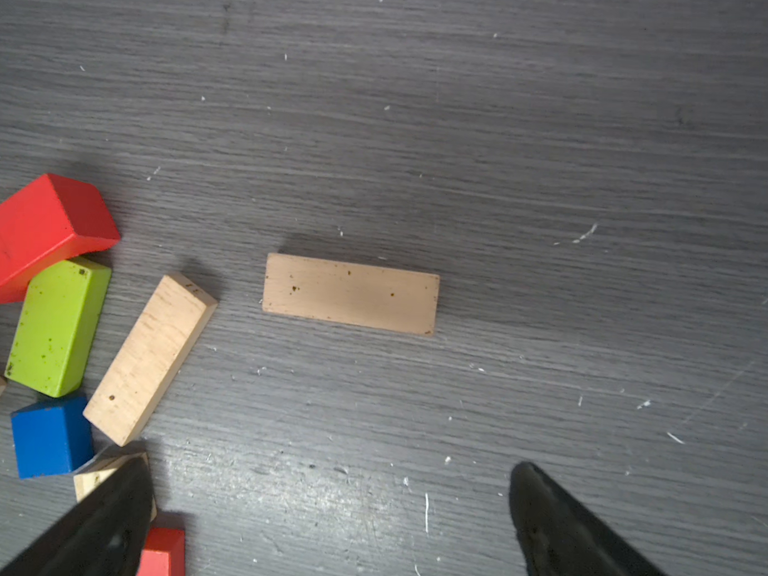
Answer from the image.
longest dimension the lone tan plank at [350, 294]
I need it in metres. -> 0.073 m
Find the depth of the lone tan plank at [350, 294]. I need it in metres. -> 0.157 m
